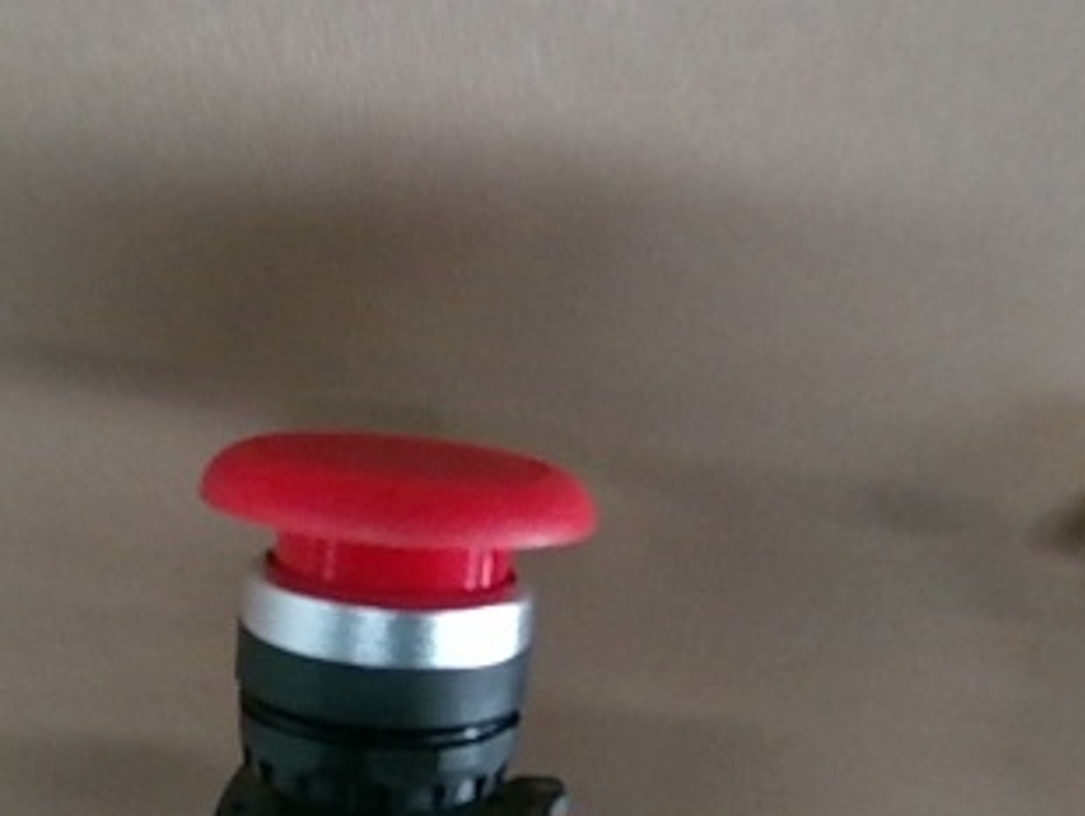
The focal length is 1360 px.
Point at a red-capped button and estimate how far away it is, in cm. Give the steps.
Position in the image: (390, 520)
Opposite edges: (217, 510), (591, 527)
Apparent size = √((591 - 217)² + (527 - 510)²) = 374 px
True size ≈ 3.9 cm
Distance = focal length × true size / apparent size = 1360 × 3.9 / 374 = 14.2 cm
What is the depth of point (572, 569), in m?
0.195
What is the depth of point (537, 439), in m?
0.190
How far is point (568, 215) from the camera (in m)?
0.182
